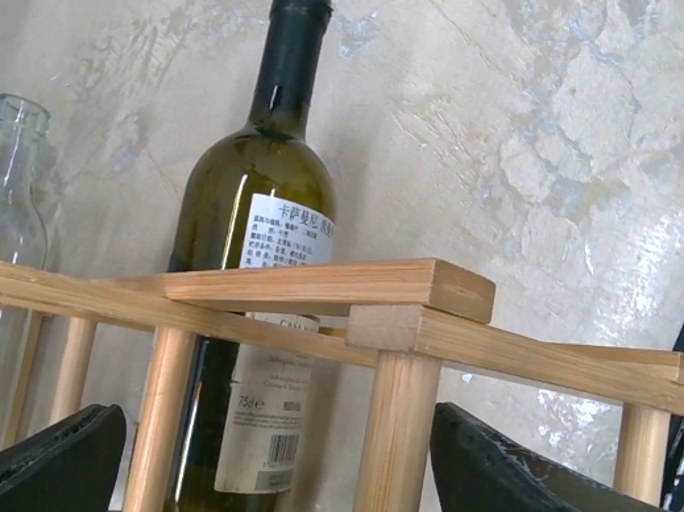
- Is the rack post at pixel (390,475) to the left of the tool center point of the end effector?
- No
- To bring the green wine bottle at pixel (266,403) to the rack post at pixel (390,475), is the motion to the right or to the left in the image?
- Right
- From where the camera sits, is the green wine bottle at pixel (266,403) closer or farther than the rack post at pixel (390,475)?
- Farther
